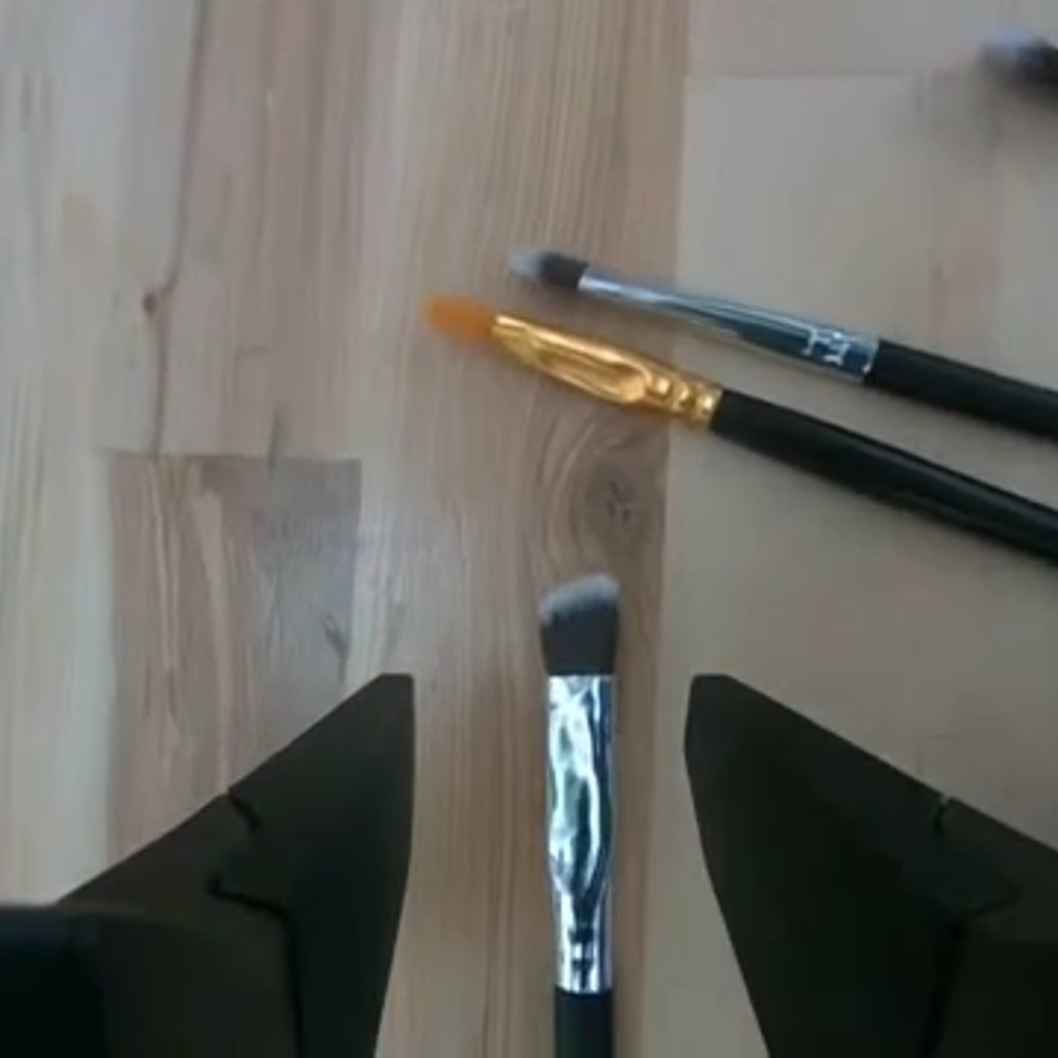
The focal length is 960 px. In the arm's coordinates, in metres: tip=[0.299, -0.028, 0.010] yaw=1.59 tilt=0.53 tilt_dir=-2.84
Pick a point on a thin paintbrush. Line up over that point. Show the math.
Thin paintbrush: at (580, 794)
Where the gripper would land: (586, 702)
Error right in the image ≈ 0.000 m
Error up in the image ≈ -0.012 m
Image right, in the arm's axes = (cos(yaw), sin(yaw)) = (cos(1.59), sin(1.59)) = (-0.019, 1.000)
Image up, in the arm's axes = (-sin(yaw), cos(yaw)) = (-1.000, -0.019)
Move = error right × image right + error up × image up = 0.000 × (-0.019, 1.000) + (-0.012) × (-1.000, -0.019) = (0.012, 0.000) m
Target = tip + move = (0.299, -0.028) + (0.012, 0.000) = (0.311, -0.028) m
Length of the move = √(0.012² + 0.000²) = 0.012 m
Lined up before moving (within 0.02 m)? 0.012 < 0.02, so yes
